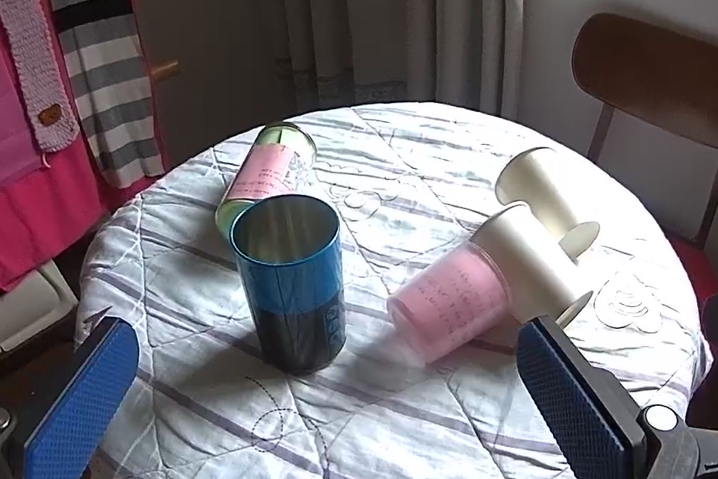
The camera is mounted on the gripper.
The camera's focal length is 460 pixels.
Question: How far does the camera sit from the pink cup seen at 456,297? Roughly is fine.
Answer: The range from the camera to the pink cup seen at 456,297 is 28 centimeters.

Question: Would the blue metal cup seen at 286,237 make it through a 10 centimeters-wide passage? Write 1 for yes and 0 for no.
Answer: 1

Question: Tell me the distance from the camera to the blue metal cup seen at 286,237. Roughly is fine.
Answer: The blue metal cup seen at 286,237 has a depth from the camera of 30 centimeters.

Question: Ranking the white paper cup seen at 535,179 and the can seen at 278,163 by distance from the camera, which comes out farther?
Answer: Of the white paper cup seen at 535,179 and the can seen at 278,163, the one with the larger depth is the can.

